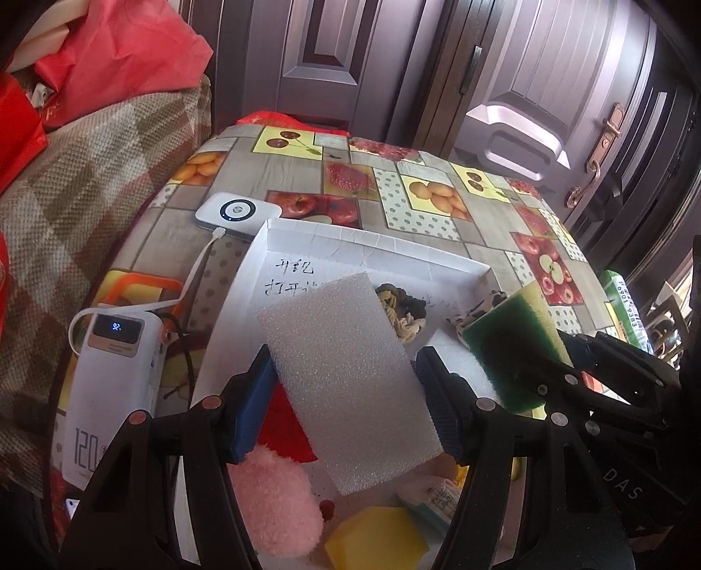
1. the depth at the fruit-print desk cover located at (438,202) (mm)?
411
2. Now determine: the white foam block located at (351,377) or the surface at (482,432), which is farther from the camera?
white foam block located at (351,377)
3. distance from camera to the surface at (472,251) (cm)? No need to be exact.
35
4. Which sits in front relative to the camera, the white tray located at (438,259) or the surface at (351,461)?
surface at (351,461)
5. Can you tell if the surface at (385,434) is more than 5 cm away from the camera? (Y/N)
Y
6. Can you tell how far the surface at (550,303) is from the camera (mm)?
327
